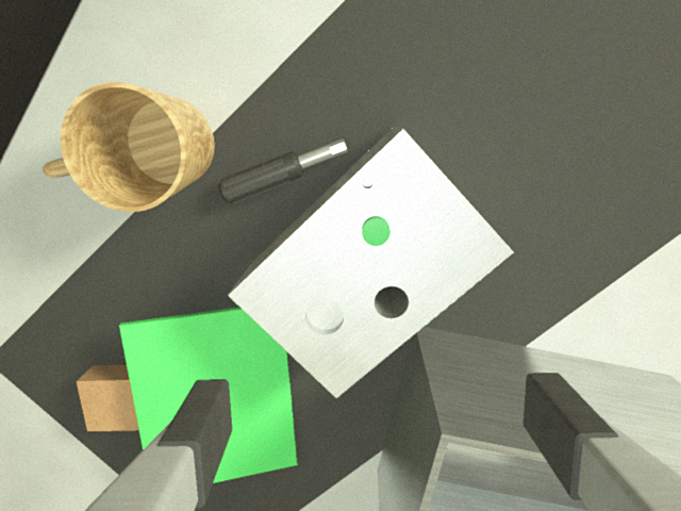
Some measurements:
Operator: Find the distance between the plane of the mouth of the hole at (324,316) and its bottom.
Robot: 0.7cm
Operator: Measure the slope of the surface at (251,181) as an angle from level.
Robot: 7 deg
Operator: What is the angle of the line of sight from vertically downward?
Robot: 16 deg
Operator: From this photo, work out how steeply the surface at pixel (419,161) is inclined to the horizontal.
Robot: 0 deg
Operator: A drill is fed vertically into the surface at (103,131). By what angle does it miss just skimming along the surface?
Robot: 4 deg
